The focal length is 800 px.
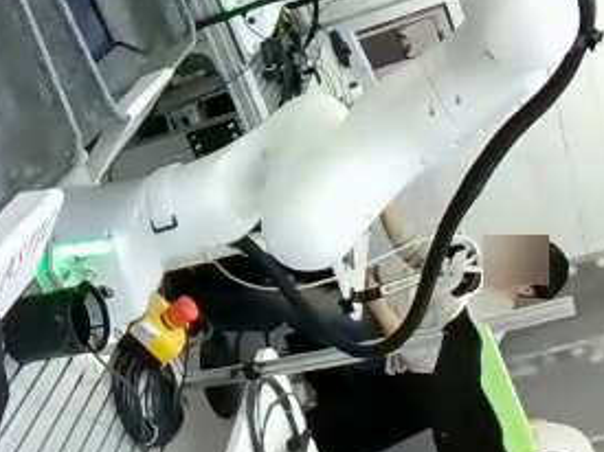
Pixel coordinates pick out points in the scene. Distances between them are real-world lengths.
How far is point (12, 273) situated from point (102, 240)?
1.255ft

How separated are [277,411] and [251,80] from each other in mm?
1011

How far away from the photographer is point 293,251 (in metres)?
0.867

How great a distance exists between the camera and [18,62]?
62.8cm

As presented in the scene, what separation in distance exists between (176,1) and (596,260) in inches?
144.58

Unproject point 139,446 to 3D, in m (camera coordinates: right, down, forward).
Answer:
(-0.223, 0.319, 1.096)

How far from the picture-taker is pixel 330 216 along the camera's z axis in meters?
0.841

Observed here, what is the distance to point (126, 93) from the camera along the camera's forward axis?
0.862 m

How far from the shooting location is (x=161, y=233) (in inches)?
37.24

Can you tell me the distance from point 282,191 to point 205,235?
5.34 inches

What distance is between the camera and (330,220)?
84.3 centimetres

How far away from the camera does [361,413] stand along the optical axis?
285.1cm

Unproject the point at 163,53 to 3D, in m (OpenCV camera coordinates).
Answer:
(-0.167, -0.210, 0.948)

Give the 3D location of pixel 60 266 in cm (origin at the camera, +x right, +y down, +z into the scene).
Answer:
(-29.6, 5.3, 95.4)

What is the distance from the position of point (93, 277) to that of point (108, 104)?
1.049ft

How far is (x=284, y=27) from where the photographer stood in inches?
94.87

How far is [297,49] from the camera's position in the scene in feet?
8.242
